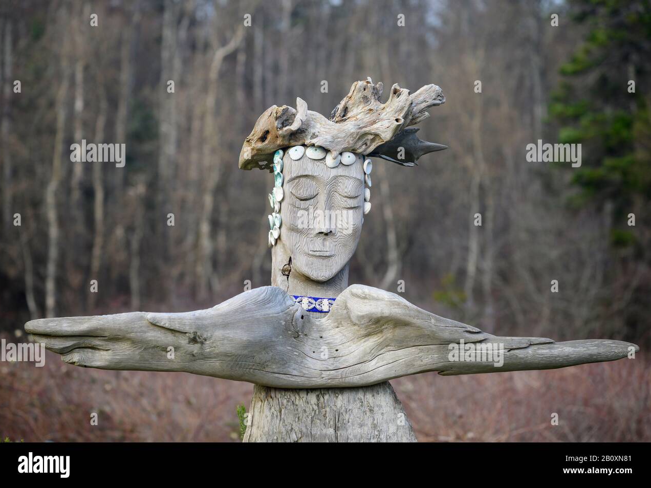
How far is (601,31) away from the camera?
45.5ft

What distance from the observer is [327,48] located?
886 inches

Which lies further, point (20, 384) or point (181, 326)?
point (20, 384)

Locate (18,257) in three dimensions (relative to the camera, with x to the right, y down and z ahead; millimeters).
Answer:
(-6600, 280, 15214)

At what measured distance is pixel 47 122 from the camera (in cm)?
1667

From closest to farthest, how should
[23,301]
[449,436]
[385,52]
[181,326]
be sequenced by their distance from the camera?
1. [181,326]
2. [449,436]
3. [23,301]
4. [385,52]

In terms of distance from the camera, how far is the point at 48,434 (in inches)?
313

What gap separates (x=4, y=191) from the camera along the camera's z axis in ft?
50.9

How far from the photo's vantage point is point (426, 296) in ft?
59.6

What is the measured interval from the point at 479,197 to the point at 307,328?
682 inches

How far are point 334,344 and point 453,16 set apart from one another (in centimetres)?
2111

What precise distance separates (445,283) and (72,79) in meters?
9.79

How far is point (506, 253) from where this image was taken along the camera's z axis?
18582 mm

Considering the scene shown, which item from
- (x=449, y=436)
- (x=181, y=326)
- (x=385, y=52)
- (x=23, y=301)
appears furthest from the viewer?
(x=385, y=52)

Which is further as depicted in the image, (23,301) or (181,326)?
(23,301)

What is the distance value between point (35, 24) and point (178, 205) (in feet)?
19.0

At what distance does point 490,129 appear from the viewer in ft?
60.4

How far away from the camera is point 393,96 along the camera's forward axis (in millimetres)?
3922

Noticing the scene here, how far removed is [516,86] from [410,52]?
3.57m

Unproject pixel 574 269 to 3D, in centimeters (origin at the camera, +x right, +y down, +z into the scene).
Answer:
(499, 51, 1418)

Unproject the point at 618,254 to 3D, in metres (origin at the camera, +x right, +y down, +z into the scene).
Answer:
(5.74, 0.21, 13.89)

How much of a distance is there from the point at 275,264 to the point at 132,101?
17.2m
